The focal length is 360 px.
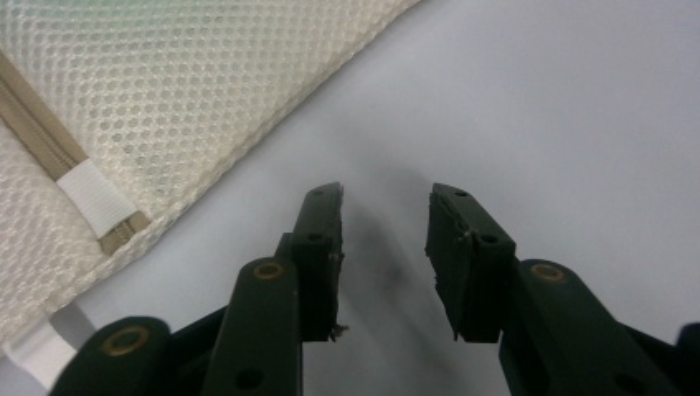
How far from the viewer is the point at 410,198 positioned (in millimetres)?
129

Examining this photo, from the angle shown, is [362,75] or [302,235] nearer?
[302,235]

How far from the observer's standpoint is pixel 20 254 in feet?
0.35

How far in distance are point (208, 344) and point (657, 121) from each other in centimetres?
19.1

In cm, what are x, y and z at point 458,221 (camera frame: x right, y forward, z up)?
(2.4, 8.0, -0.5)

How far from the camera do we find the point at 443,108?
0.466 feet

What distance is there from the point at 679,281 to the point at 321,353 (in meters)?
0.14

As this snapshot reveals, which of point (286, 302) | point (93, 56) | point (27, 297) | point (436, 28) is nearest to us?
point (286, 302)

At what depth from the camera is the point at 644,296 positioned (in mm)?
130

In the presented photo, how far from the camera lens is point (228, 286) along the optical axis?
0.11 metres

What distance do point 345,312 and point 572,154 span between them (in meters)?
0.11

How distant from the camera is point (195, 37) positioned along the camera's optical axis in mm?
131

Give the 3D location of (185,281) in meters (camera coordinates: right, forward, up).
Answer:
(-0.052, 0.113, -0.027)

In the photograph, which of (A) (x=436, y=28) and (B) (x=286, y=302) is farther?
(A) (x=436, y=28)

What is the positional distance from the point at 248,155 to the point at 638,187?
15.3cm

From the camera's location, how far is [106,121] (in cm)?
12.1

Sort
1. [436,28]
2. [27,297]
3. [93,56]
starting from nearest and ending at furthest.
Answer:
1. [27,297]
2. [93,56]
3. [436,28]

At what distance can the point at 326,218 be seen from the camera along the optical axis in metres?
0.08

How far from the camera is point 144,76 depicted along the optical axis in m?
0.13

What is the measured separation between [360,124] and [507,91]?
65mm

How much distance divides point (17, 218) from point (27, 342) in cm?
3.7

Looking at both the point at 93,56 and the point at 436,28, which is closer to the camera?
the point at 93,56

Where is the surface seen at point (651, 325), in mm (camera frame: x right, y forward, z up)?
(108, 127, -46)
